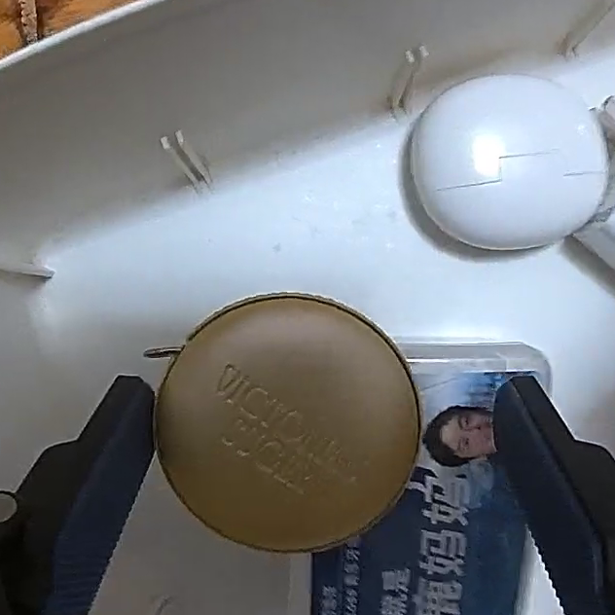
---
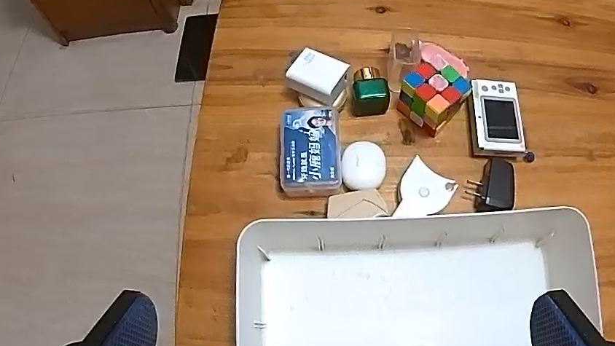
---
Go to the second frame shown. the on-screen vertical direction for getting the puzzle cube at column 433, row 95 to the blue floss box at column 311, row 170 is down
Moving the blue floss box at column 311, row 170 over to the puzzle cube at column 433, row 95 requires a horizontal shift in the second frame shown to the right.
